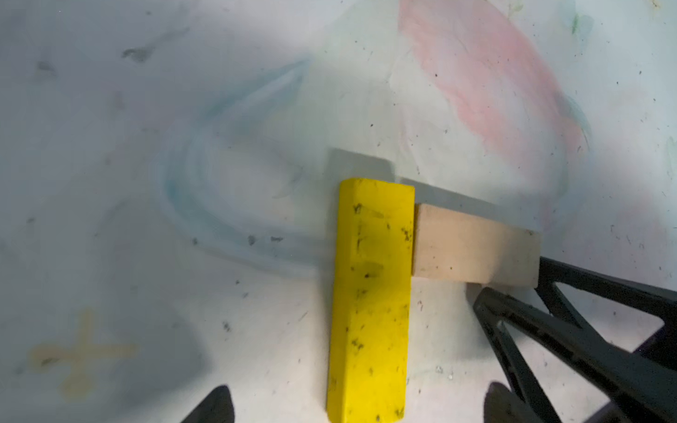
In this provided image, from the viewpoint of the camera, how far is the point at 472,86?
0.165 meters

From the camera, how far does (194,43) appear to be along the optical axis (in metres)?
0.108

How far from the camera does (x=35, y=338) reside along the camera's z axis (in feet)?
0.295

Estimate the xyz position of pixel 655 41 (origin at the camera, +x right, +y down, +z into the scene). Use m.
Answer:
(0.301, -0.152, 0.278)

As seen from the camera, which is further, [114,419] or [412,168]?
[412,168]

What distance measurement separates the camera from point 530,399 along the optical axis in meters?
0.145

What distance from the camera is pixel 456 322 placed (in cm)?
15.6

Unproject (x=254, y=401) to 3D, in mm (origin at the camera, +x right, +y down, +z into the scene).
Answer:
(-29, 62, 113)

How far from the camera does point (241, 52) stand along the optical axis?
0.373 feet

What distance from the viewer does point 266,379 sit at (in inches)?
4.50

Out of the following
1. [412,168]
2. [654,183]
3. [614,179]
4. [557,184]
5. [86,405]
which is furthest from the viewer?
[654,183]

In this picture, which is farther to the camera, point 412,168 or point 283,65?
point 412,168

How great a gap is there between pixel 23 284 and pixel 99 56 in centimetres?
6.3

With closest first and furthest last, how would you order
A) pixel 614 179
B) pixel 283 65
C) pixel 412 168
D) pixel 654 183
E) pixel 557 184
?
pixel 283 65, pixel 412 168, pixel 557 184, pixel 614 179, pixel 654 183

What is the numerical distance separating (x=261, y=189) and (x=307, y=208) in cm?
1.8

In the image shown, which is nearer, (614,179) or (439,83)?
(439,83)

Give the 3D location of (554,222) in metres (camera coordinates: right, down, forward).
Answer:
(0.143, 0.007, 0.197)

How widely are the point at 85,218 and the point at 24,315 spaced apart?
0.027 metres

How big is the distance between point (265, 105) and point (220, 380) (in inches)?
3.58

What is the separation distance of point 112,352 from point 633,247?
1.152 feet

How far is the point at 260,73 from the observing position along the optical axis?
0.383 ft

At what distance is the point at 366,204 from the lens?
123 mm

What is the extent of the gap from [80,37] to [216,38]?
37 millimetres
